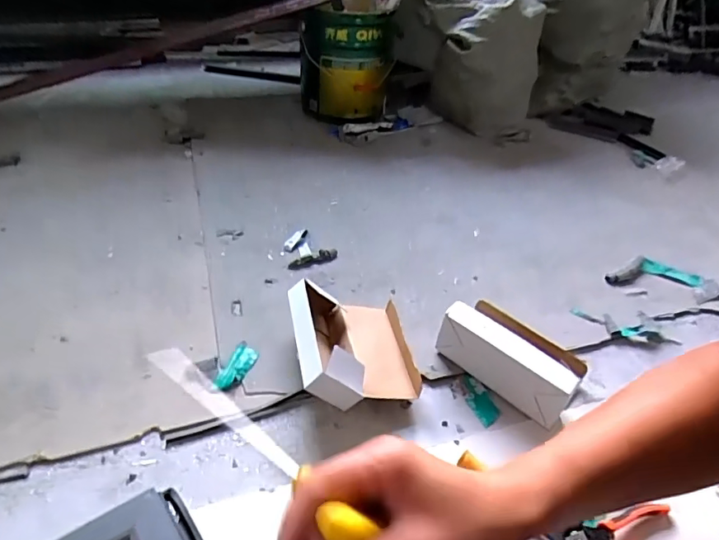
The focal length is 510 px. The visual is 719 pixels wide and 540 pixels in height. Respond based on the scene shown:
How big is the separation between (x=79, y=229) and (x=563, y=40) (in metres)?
1.413

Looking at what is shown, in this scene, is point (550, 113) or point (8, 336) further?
point (550, 113)

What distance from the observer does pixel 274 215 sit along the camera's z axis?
1208 mm

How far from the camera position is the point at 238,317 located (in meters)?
0.945

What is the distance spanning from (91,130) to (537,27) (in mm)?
1352

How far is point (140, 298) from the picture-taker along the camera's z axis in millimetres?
974

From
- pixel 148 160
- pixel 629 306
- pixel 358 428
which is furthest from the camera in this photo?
pixel 148 160

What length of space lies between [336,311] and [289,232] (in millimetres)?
301

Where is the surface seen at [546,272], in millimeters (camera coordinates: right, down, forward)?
(414, 6, 1135)

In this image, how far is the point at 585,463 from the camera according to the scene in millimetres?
291

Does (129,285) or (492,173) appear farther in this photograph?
(492,173)

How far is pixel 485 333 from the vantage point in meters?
0.816

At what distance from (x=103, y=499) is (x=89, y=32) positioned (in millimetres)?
2030

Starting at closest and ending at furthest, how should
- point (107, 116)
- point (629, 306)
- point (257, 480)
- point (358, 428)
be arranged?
1. point (257, 480)
2. point (358, 428)
3. point (629, 306)
4. point (107, 116)

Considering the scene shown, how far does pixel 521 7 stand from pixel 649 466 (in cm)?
138.6

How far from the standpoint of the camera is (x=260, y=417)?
2.565 feet

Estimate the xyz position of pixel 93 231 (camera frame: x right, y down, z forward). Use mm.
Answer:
(-571, -82, 1099)

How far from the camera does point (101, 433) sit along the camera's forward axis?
74.2cm

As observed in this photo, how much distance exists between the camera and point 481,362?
2.765 ft

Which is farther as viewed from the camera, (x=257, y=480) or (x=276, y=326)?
(x=276, y=326)

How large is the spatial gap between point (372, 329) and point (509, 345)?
253 mm

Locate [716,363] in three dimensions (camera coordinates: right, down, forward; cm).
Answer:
(24.2, 6.4, 34.7)

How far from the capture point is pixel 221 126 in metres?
1.693
